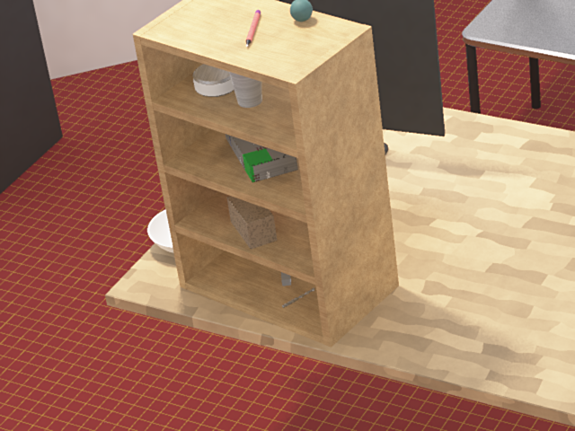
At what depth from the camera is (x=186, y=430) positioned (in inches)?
186.34

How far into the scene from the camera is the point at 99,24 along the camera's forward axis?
6.19 metres

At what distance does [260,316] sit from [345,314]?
0.19m

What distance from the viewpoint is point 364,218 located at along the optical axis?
12.059 feet

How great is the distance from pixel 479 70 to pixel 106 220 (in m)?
1.29

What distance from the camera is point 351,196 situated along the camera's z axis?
361.8 centimetres

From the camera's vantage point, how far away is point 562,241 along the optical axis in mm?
3904

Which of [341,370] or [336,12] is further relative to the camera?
[341,370]

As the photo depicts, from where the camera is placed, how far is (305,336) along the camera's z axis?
12.290 feet

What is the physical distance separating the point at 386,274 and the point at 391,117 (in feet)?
1.50

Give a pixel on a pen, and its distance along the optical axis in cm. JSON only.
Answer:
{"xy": [252, 27], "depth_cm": 354.0}

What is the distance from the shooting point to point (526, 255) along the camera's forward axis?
152.78 inches

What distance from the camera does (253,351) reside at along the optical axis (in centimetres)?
495.8

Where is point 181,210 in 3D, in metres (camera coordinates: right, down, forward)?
(-0.213, -0.010, 3.834)

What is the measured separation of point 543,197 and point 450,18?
91.00 inches

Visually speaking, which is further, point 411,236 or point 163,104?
point 411,236

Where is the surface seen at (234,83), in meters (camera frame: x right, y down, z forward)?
(-0.098, -0.247, 3.583)

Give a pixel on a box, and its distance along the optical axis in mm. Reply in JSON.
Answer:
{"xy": [252, 222], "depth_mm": 3699}

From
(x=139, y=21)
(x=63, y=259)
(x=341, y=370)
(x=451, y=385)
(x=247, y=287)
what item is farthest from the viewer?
(x=139, y=21)
